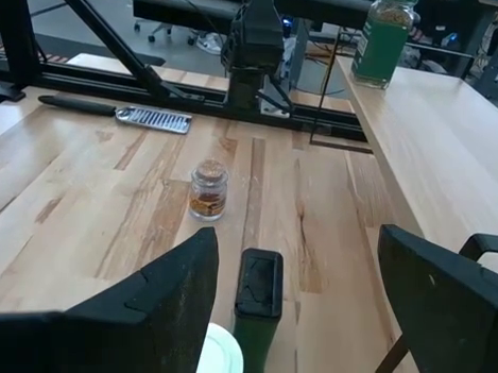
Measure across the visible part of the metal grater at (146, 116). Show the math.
True size ~ 11.7 cm
Endpoints: (116, 111), (189, 125)
Size in the image = sqrt((189 - 116)**2 + (125 - 111)**2) = 74 px
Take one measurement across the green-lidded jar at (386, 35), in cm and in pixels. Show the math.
True size ~ 4.7 cm
Endpoints: (364, 28), (405, 42)
Size in the image = sqrt((405 - 364)**2 + (42 - 28)**2) = 43 px
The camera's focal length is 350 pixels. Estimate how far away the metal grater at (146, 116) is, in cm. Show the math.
Depth = focal length * true size / size in the image = 350 * 11.7 / 74 = 55.3 cm
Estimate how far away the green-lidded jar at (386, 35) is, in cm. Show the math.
Depth = focal length * true size / size in the image = 350 * 4.7 / 43 = 38.3 cm
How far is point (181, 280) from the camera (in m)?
0.07
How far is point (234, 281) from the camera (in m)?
0.34
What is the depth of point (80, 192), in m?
0.40
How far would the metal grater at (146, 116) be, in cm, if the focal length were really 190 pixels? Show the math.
Depth = focal length * true size / size in the image = 190 * 11.7 / 74 = 30.0 cm
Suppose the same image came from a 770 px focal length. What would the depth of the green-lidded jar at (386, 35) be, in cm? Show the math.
Depth = focal length * true size / size in the image = 770 * 4.7 / 43 = 84.2 cm
